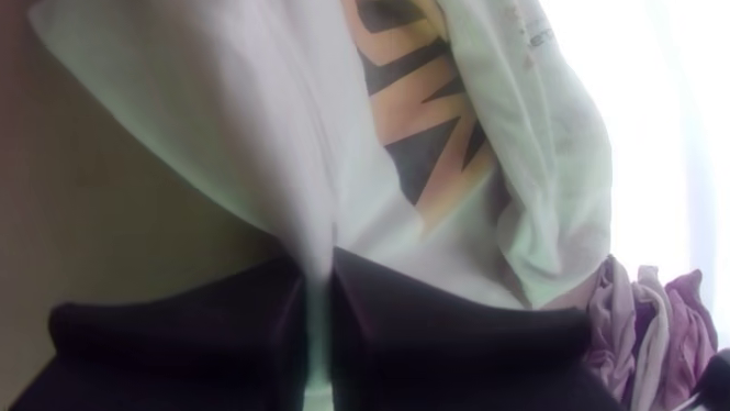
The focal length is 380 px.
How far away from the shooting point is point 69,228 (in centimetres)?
8.5

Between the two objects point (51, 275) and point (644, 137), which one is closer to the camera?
point (51, 275)

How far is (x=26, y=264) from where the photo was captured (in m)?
0.07

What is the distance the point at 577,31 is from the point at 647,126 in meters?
0.18

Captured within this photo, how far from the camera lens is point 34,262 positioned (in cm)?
7.6

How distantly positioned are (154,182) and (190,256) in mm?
26

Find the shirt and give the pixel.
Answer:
(235, 93)

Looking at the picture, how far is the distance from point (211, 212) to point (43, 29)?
0.08 m

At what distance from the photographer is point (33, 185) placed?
77 mm

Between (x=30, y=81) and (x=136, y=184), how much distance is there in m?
0.05

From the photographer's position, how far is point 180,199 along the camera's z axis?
0.11 meters

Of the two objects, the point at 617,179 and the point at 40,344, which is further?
the point at 617,179

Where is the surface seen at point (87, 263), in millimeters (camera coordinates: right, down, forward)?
(-79, 20, 87)

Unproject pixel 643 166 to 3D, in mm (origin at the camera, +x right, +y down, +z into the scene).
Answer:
(425, -41, 454)

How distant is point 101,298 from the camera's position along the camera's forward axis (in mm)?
89

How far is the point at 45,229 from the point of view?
7.9 cm

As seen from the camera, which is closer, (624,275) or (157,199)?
(157,199)

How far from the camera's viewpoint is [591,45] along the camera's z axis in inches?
16.63
